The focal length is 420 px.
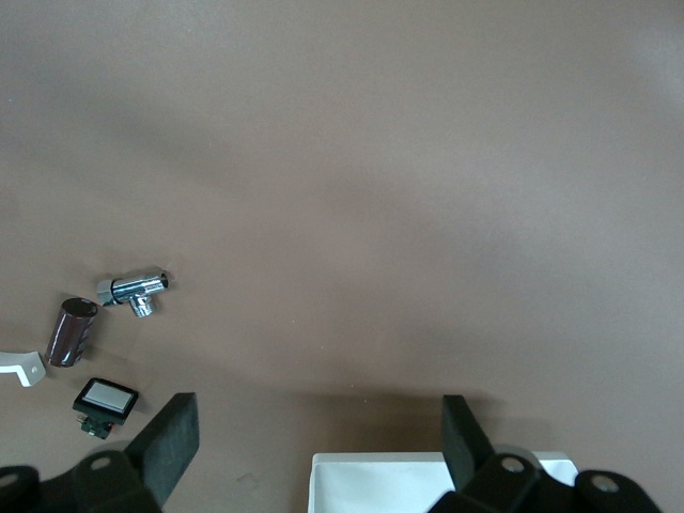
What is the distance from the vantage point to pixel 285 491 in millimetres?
499

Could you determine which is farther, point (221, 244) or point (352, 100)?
point (221, 244)

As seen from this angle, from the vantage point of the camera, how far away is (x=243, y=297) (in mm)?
403

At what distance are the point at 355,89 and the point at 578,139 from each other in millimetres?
209

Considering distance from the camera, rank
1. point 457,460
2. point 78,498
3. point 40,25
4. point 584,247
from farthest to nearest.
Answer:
1. point 584,247
2. point 40,25
3. point 457,460
4. point 78,498

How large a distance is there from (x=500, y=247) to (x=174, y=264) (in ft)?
1.026

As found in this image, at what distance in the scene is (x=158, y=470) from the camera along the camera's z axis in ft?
0.393

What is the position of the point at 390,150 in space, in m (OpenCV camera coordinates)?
(0.040, -0.097, 0.364)

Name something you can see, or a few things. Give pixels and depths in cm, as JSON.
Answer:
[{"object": "chrome fitting", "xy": [133, 290], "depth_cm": 37.2}, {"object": "drawer", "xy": [426, 480], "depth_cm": 39.0}]

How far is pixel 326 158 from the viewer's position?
362 mm

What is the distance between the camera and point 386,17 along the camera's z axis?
326mm

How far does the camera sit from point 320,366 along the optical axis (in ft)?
1.440

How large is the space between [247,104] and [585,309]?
0.397 m

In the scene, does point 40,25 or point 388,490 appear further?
point 388,490

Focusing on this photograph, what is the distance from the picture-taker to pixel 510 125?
0.364 meters

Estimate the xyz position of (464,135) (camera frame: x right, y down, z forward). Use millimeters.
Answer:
(105, -111, 364)

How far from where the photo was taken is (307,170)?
0.364m

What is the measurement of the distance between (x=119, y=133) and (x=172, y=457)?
30.2 cm
